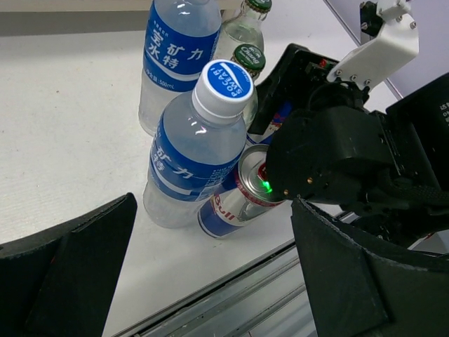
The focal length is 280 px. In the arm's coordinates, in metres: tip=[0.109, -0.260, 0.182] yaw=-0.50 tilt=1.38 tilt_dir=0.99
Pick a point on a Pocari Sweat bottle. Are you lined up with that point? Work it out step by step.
Pocari Sweat bottle: pixel (198, 142)
Where the gripper would land, going straight down: (160, 255)
Offset right in the image ~ -0.008 m (measured in the arm's xy plane; from this camera angle, the point appears right of the landing spot)
Offset up in the image ~ 0.041 m
Image right, in the arm's axes = (cos(yaw), sin(yaw)) = (cos(-0.50), sin(-0.50)) = (0.878, -0.479)
Image up, in the arm's axes = (-sin(yaw), cos(yaw)) = (0.479, 0.878)
Move = offset right * image right + offset up * image up = -0.008 * (0.878, -0.479) + 0.041 * (0.479, 0.878) = (0.013, 0.040) m
Target = tip + move = (0.109, -0.260) + (0.013, 0.040) = (0.122, -0.220) m
Length of the move = sqrt(0.013**2 + 0.040**2) = 0.042 m
Lined up (within 0.02 m)? 0.042 >= 0.02, so no
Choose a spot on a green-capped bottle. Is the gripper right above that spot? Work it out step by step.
Green-capped bottle: pixel (242, 29)
Where the gripper would land, going straight down: (160, 255)
Offset right in the image ~ 0.034 m
Offset up in the image ~ 0.196 m
Image right, in the arm's axes = (cos(yaw), sin(yaw)) = (cos(-0.50), sin(-0.50)) = (0.878, -0.479)
Image up, in the arm's axes = (-sin(yaw), cos(yaw)) = (0.479, 0.878)
Move = offset right * image right + offset up * image up = 0.034 * (0.878, -0.479) + 0.196 * (0.479, 0.878) = (0.124, 0.156) m
Target = tip + move = (0.109, -0.260) + (0.124, 0.156) = (0.233, -0.104) m
Length of the move = sqrt(0.124**2 + 0.156**2) = 0.199 m
Lined up (within 0.02 m)? 0.199 >= 0.02, so no
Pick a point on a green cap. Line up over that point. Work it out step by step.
Green cap: pixel (248, 55)
Where the gripper would land, going straight down: (160, 255)
Offset right in the image ~ 0.027 m
Offset up in the image ~ 0.129 m
Image right, in the arm's axes = (cos(yaw), sin(yaw)) = (cos(-0.50), sin(-0.50)) = (0.878, -0.479)
Image up, in the arm's axes = (-sin(yaw), cos(yaw)) = (0.479, 0.878)
Move = offset right * image right + offset up * image up = 0.027 * (0.878, -0.479) + 0.129 * (0.479, 0.878) = (0.085, 0.100) m
Target = tip + move = (0.109, -0.260) + (0.085, 0.100) = (0.194, -0.160) m
Length of the move = sqrt(0.085**2 + 0.100**2) = 0.131 m
Lined up to begin with (within 0.02 m)? 0.131 >= 0.02, so no
